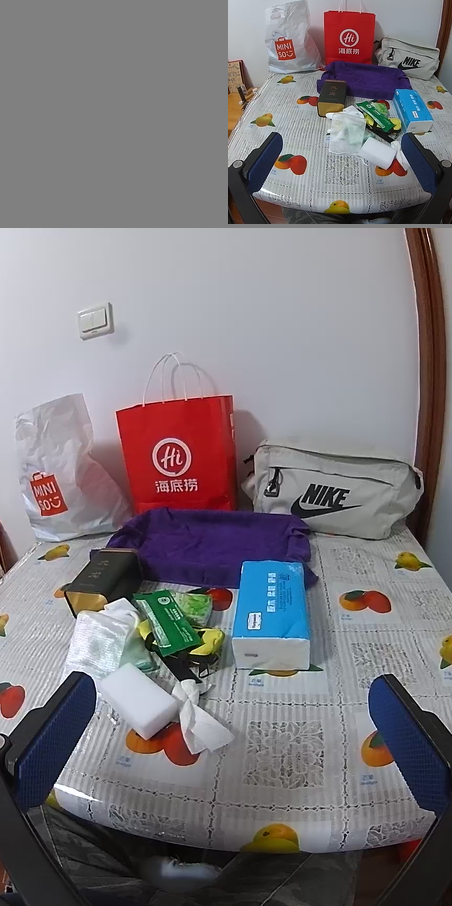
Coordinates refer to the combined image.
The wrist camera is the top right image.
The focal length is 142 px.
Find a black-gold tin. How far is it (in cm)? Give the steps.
Pixel: (332, 97)
Opposite edges: (318, 97), (345, 100)
Size in pixels = √((345 - 318)² + (100 - 97)²) = 27 px
Real size ≈ 7.9 cm
Depth = focal length · real size / size in pixels = 142 · 7.9 / 27 = 41.5 cm
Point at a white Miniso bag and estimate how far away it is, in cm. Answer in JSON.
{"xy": [289, 41], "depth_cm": 51.9}
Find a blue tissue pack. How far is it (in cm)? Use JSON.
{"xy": [412, 109], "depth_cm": 38.9}
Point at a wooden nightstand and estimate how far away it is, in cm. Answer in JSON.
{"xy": [229, 109], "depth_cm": 64.7}
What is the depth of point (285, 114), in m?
0.432
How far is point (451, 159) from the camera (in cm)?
29.1
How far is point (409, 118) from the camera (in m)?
0.365
